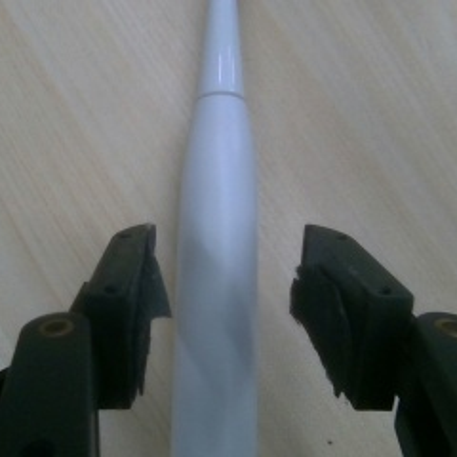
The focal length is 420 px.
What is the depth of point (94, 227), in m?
0.141
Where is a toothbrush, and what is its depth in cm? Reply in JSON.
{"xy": [214, 433], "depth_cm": 11.6}
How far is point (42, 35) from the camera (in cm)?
14.7
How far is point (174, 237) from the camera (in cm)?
14.3
